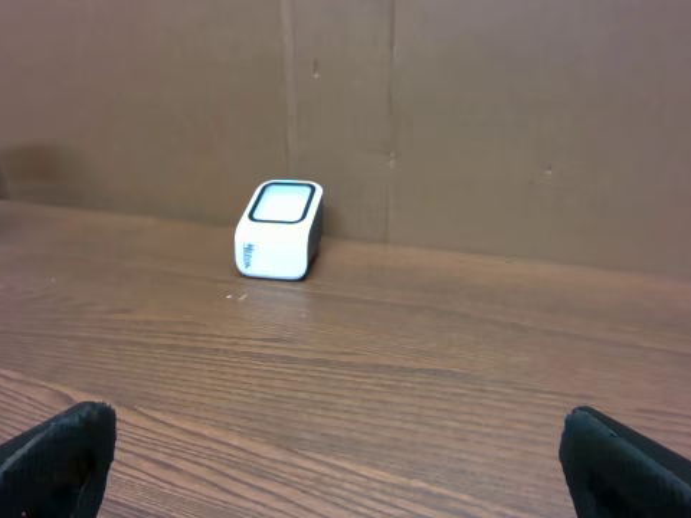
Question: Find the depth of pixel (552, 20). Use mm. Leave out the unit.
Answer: 497

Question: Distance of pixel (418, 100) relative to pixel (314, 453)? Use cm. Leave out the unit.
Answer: 43.1

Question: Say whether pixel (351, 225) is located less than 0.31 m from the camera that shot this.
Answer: no

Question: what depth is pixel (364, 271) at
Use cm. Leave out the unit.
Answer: 58.3

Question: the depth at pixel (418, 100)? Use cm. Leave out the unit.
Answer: 57.6

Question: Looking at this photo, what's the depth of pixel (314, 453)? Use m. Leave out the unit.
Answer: 0.326

